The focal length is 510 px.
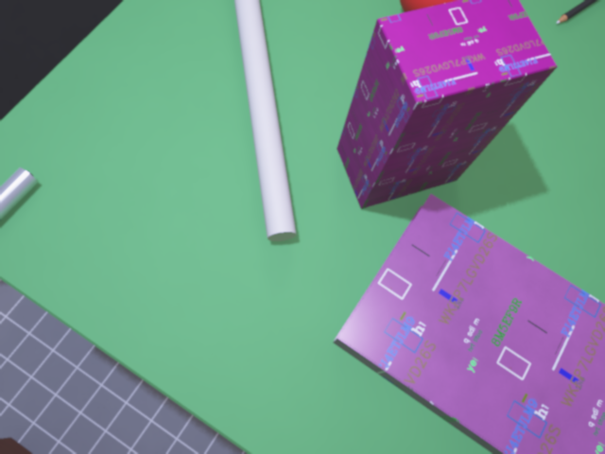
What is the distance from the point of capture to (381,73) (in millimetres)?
338

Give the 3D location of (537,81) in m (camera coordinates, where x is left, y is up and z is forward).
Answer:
(-0.152, 0.094, 0.331)

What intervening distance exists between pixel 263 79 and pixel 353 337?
0.802ft

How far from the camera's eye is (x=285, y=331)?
0.422 meters

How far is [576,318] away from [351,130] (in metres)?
0.239

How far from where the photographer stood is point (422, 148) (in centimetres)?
37.2

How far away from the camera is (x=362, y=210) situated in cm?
46.4

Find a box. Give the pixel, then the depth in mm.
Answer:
(438, 94), 305 mm

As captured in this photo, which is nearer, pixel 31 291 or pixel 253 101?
pixel 31 291

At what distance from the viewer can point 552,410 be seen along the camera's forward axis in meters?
0.391

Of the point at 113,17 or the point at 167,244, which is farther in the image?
the point at 113,17

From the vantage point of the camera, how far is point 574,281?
45.9 cm

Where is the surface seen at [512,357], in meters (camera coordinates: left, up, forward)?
(-0.165, -0.103, 0.402)

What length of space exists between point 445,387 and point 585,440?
111mm

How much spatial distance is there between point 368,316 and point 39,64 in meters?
0.577

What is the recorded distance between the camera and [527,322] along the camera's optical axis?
41.3 cm

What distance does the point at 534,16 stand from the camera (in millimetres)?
557

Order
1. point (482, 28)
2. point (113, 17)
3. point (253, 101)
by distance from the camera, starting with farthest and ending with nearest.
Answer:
point (113, 17), point (253, 101), point (482, 28)
